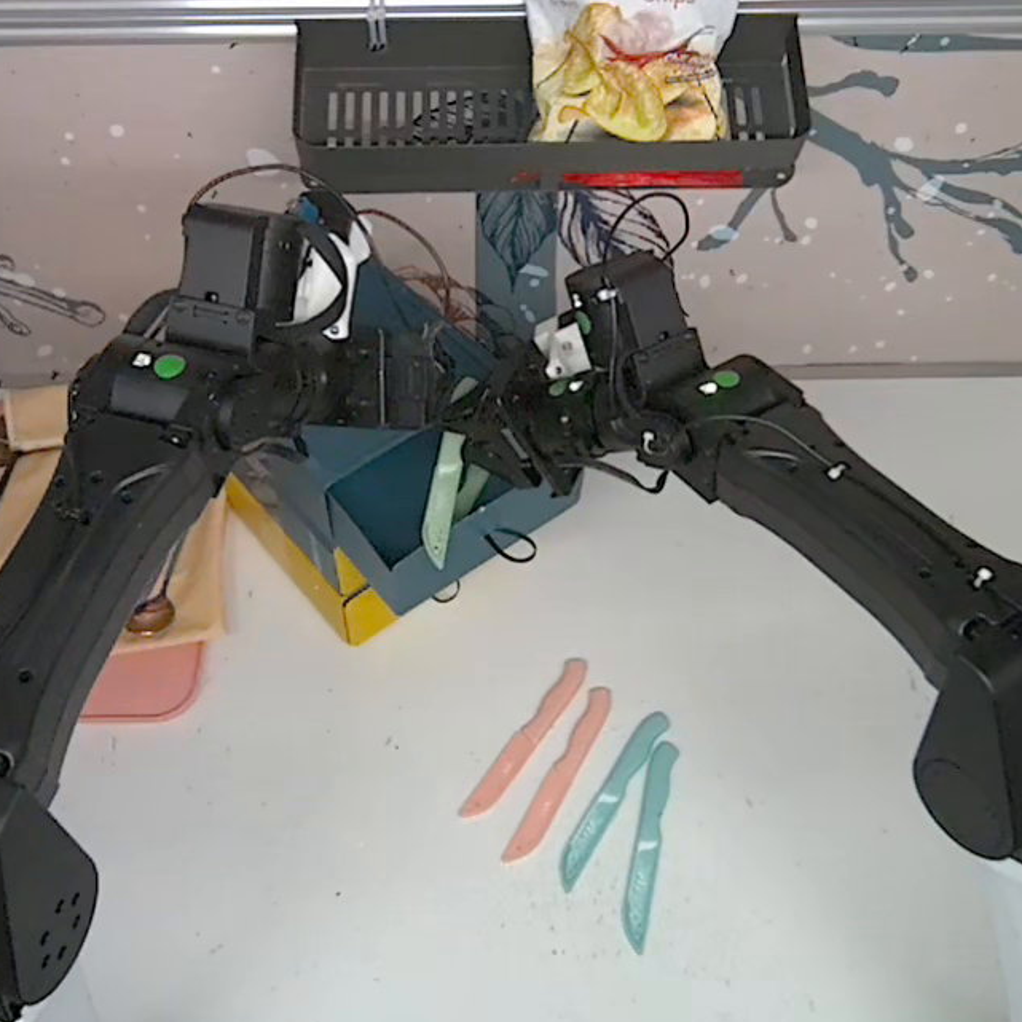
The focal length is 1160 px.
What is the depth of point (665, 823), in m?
0.920
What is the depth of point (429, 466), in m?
0.857
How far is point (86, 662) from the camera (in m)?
0.512
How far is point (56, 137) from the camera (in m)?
1.076
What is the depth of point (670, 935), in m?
0.864
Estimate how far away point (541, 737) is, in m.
0.965
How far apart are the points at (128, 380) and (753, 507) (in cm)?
34.7
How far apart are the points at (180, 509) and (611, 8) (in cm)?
51.5
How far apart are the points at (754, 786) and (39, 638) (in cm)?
63.5
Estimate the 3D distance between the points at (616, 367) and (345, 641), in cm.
41.4
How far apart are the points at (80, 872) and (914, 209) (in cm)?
99.4
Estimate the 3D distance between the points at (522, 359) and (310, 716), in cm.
37.5
